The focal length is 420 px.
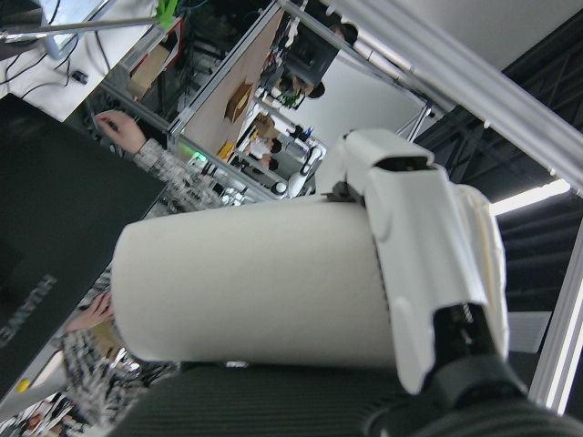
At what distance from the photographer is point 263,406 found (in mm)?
99

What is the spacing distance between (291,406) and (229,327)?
3.0 cm

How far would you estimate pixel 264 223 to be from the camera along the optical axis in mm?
125

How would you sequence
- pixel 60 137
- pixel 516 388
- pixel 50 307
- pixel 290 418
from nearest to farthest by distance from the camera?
1. pixel 516 388
2. pixel 290 418
3. pixel 50 307
4. pixel 60 137

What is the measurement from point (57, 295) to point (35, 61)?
22.29 inches

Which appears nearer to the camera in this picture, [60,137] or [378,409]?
[378,409]

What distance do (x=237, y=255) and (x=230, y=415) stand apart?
0.137 feet

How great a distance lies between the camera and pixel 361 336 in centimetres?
11.0

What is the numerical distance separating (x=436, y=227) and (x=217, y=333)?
0.067 m

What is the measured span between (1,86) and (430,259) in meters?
1.041

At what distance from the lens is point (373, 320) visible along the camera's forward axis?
10.9 centimetres

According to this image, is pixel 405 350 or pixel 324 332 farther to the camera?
pixel 324 332

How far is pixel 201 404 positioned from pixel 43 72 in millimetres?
1097

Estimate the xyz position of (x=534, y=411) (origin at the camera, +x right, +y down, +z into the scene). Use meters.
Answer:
(0.041, 0.032, 0.072)

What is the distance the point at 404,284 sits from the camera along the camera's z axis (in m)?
0.092

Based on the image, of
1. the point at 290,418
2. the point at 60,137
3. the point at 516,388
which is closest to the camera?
the point at 516,388

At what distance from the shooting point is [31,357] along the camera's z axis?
589 millimetres

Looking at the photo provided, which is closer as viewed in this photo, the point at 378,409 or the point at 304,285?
the point at 378,409

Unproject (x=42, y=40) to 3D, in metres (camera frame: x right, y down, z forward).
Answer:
(-0.499, -0.361, 0.837)

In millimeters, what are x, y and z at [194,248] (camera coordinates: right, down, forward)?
(-29, 8, 125)

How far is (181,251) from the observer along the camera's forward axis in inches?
4.97

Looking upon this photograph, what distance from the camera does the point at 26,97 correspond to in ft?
3.195

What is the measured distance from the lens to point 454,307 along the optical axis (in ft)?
0.281
